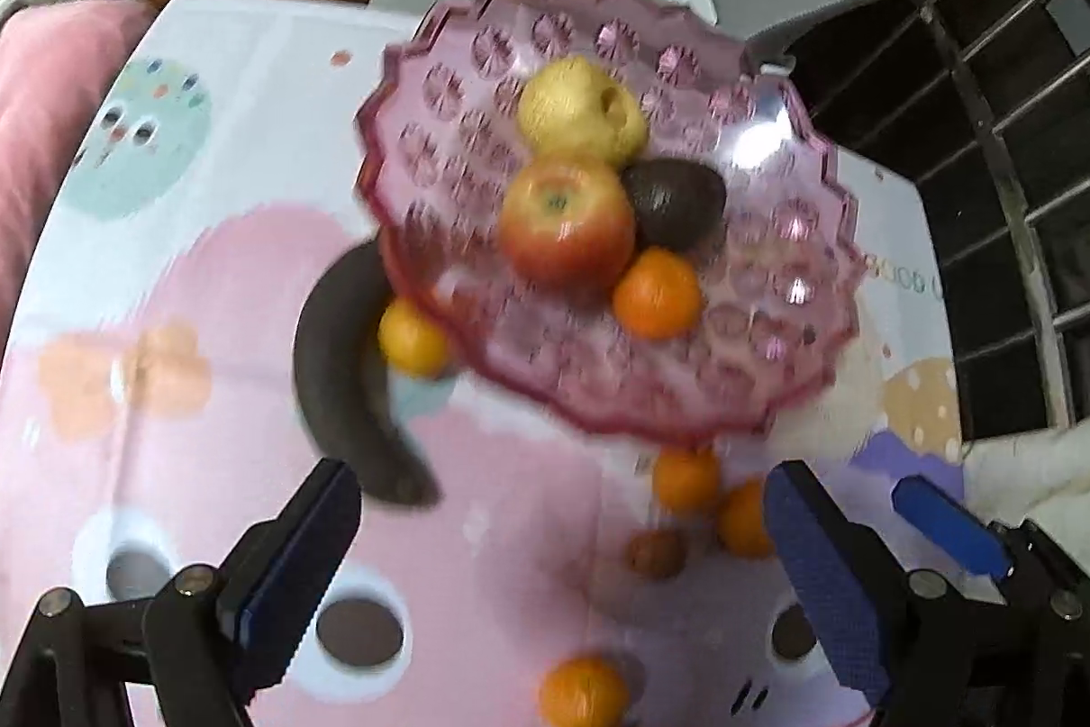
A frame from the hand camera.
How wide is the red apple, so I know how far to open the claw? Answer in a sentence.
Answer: It's about 0.063 m across.
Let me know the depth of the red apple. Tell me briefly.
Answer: 0.241 m from the camera.
